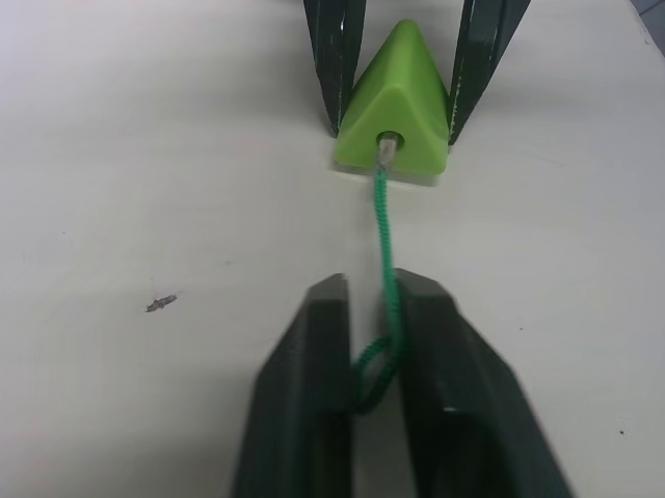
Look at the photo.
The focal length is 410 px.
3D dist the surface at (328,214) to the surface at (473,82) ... 2.0 in
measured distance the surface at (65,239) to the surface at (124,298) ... 1.1 in
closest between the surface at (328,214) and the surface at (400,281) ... the surface at (400,281)
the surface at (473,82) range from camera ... 4.2 in
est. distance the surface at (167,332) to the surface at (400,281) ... 2.2 in
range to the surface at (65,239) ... 4.4 in
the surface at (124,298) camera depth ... 4.0 in
